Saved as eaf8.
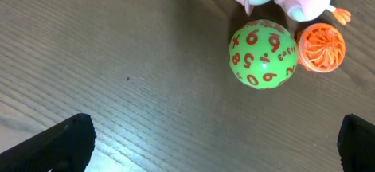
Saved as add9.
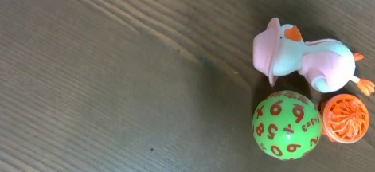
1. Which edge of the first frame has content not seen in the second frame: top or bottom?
bottom
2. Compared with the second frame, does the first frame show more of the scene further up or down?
down
